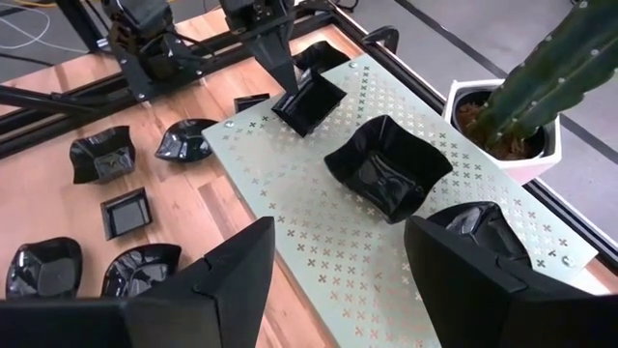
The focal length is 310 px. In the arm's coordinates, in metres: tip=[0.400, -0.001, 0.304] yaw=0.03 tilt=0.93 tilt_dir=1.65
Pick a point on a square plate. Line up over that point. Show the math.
Square plate: at (309, 101)
Spot straight below the gripper: (341, 308)
Gap right in the picture ≈ -0.026 m
Gap up in the picture ≈ 0.201 m
Picture right, in the arm's axes = (cos(yaw), sin(yaw)) = (cos(0.03), sin(0.03)) = (1.000, 0.030)
Picture up, in the arm's axes = (-sin(yaw), cos(yaw)) = (-0.030, 1.000)
Move = gap right × picture right + gap up × picture up = -0.026 × (1.000, 0.030) + 0.201 × (-0.030, 1.000) = (-0.032, 0.200) m
Target = tip + move = (0.400, -0.001) + (-0.032, 0.200) = (0.368, 0.199) m
Distance to move = √((-0.032)² + 0.200²) = 0.203 m
Lined up to begin with (within 0.02 m)? 0.203 ≥ 0.02, so no
